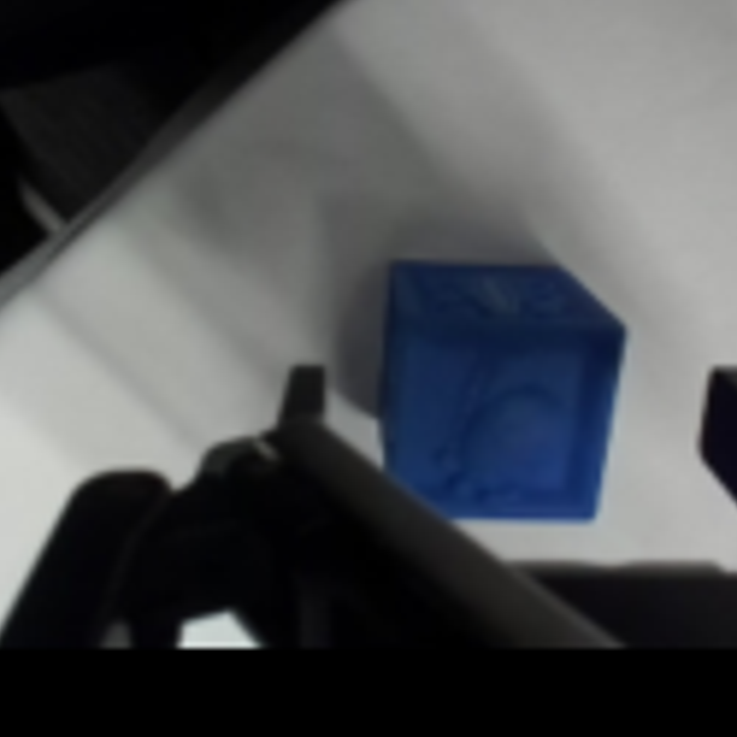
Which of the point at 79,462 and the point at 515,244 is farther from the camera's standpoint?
the point at 79,462

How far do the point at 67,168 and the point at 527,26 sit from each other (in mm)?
1175

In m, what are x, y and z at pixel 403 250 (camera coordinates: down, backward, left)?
(-0.036, -0.212, -0.011)

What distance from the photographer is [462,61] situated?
0.19 metres

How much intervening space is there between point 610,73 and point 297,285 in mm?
110

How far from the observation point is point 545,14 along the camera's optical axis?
7.39 inches

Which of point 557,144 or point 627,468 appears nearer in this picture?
point 557,144

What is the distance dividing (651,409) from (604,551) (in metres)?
0.06

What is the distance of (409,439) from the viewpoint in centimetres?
18.2

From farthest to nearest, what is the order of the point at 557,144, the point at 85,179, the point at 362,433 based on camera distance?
the point at 85,179, the point at 362,433, the point at 557,144

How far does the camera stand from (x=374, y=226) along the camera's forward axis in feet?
0.69

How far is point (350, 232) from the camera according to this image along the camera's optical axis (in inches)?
8.28

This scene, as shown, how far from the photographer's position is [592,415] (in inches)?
7.16

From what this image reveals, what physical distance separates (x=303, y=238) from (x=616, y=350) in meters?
0.09

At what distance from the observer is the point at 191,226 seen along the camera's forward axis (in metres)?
0.21

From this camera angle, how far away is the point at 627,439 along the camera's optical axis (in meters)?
0.24

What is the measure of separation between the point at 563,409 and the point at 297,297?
86 millimetres

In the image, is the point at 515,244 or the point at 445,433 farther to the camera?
the point at 515,244

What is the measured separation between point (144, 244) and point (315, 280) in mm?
52

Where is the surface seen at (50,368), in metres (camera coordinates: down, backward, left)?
(0.000, -0.225, 0.099)

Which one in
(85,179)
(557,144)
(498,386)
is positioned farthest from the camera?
(85,179)

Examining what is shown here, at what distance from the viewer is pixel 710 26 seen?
189mm

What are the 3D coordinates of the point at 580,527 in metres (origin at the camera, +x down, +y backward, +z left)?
(0.054, -0.251, -0.072)
